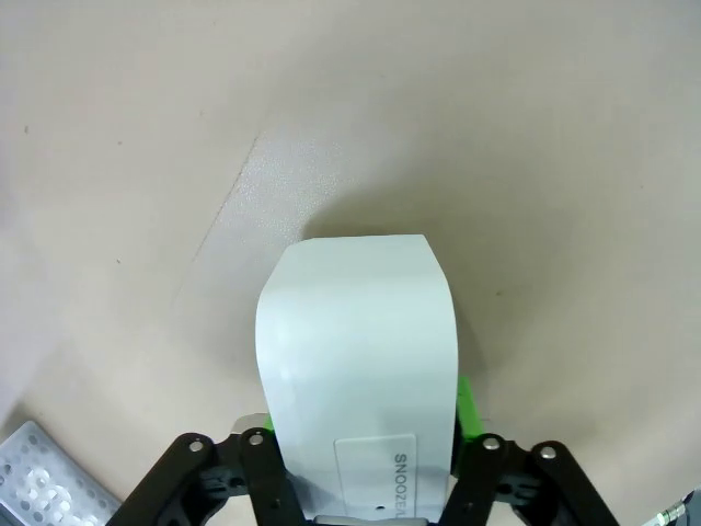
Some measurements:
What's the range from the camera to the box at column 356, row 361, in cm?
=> I'd say 8.2 centimetres.
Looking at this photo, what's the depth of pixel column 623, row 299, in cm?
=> Approximately 14.7 centimetres.
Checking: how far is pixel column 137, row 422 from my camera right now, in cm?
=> It's 19.4 centimetres away.
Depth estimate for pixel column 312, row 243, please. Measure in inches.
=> Around 4.5 inches.
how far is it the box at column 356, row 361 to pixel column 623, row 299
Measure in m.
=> Looks like 0.136 metres.
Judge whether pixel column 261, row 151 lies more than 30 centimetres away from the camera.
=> No
